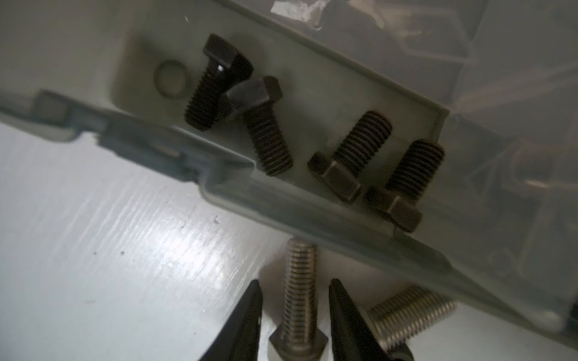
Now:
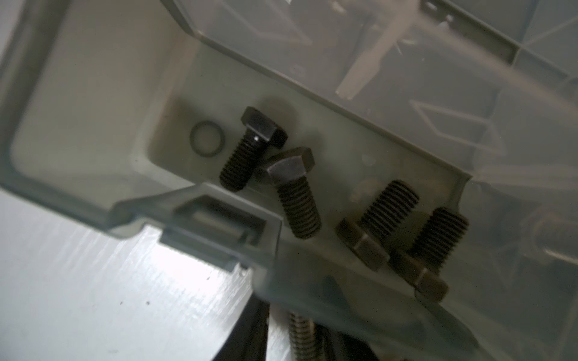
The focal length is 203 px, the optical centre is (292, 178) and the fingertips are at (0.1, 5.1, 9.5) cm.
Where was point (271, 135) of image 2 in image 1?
[232, 61]
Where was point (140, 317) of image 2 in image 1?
[115, 267]
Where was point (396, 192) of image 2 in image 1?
[370, 121]
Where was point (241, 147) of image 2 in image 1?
[204, 79]
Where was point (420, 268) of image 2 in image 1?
[393, 196]
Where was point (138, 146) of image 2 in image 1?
[100, 87]
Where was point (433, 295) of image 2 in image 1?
[406, 223]
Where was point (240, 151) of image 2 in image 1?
[203, 84]
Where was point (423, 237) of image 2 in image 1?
[399, 170]
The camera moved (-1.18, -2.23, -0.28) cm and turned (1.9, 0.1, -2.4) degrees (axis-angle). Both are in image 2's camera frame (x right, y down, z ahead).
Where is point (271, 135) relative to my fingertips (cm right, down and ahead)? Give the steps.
Match in image 1: (232, 61)
Lens distortion: small
Without the rotation = (232, 61) rotated by (-1.9, -0.1, 2.4) degrees = (237, 67)
Parallax in y = 67 - 135 = -68 px
Pixels from centre = 67 - 178 = -111 px
Depth = (focal length * move down - pixels from centre * move ahead) / parallax = (203 * (-2.23) - (-111) * (-0.28)) / (-68) = (-452.69 - 31.08) / (-68) = -483.77 / (-68) = 7.1 cm
Right of the camera = (x - centre x) * depth / focal length = (271 - 292) * 7.1 / 203 = -0.7 cm
Down from the camera = (y - centre y) * depth / focal length = (135 - 178) * 7.1 / 203 = -1.5 cm
Offset = (right, down, depth) - fingertips = (-0.7, -1.5, 7.1) - (0.1, 5.1, 9.5) = (-0.8, -6.6, -2.4) cm
Between the fingers? no
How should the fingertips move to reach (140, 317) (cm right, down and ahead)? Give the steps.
Match in image 1: (115, 267)
Lens distortion: small
Without the rotation = (115, 267) rotated by (-1.9, -0.1, 2.4) degrees = (108, 268)
Parallax in y = 268 - 317 = -49 px
Pixels from centre = 268 - 178 = 90 px
Depth = (focal length * move down - pixels from centre * move ahead) / parallax = (203 * (-2.23) - 90 * (-0.28)) / (-49) = (-452.69 - (-25.2)) / (-49) = -427.49 / (-49) = 8.7 cm
Right of the camera: about -6.6 cm
Down from the camera: about 5.6 cm
Offset = (right, down, depth) - fingertips = (-6.6, 5.6, 8.7) - (0.1, 5.1, 9.5) = (-6.7, 0.5, -0.8) cm
Between the fingers? no
